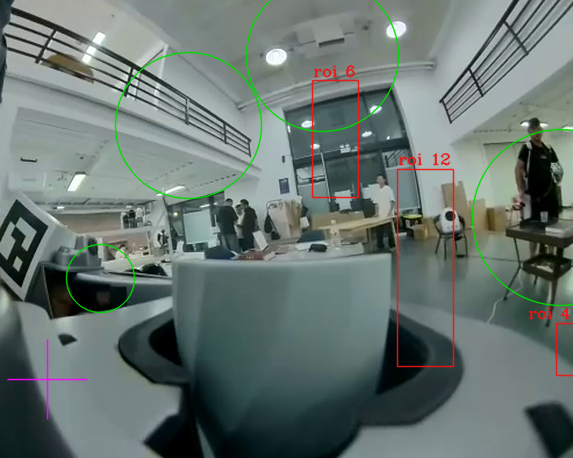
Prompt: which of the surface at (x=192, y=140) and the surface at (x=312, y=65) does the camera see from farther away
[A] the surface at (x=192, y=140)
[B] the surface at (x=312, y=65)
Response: B

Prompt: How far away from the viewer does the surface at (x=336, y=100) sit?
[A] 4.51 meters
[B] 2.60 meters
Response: A

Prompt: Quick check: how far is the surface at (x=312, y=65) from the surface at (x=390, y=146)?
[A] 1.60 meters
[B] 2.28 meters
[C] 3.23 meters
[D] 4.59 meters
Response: C

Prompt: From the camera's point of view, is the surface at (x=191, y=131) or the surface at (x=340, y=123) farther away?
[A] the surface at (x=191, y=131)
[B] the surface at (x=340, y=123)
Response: B

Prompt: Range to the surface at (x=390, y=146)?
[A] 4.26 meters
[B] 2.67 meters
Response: A

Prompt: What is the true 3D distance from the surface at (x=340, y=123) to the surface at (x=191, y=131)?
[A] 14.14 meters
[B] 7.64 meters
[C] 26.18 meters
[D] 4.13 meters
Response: D

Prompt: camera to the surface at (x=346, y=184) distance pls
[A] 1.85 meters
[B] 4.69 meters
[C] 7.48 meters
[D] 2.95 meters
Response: B

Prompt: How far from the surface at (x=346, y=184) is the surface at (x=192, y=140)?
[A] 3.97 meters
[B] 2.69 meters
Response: A

